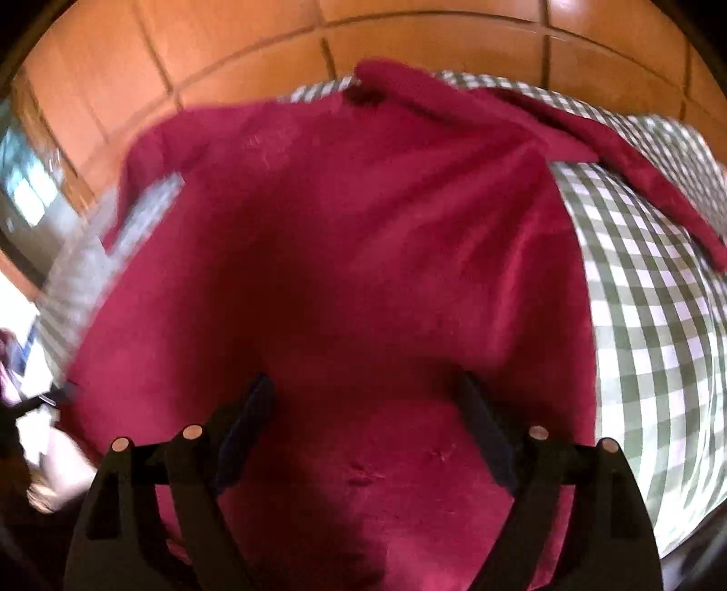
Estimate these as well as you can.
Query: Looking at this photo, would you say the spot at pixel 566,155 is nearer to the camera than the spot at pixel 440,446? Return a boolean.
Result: false
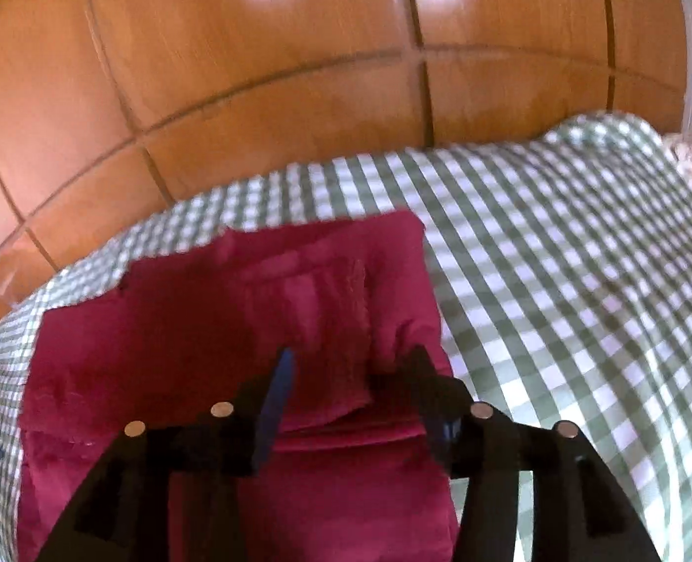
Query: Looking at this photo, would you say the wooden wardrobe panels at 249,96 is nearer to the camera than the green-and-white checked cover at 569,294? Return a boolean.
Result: false
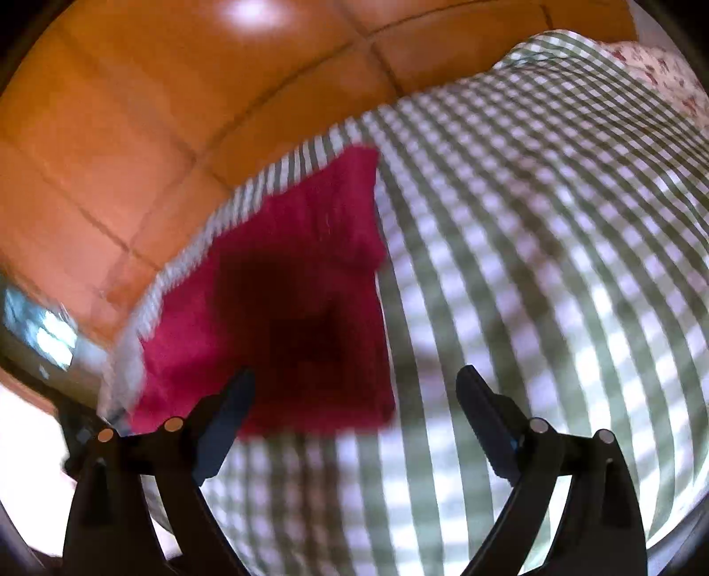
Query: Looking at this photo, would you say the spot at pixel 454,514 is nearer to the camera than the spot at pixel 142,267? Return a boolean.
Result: true
